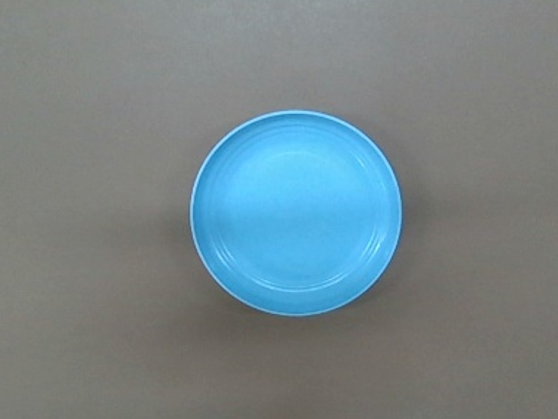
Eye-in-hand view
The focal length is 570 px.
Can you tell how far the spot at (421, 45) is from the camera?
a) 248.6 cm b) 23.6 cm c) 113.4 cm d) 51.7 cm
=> d
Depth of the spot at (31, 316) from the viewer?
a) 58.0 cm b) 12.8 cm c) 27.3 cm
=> a
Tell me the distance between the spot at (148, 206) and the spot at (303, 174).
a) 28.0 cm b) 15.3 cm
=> b
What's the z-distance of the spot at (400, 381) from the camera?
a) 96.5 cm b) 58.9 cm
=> b
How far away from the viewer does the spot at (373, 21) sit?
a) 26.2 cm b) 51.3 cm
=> b
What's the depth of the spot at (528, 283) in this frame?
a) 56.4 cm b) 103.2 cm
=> a
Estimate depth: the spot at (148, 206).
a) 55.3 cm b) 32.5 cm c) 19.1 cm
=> a
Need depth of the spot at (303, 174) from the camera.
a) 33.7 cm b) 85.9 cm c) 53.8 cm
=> c
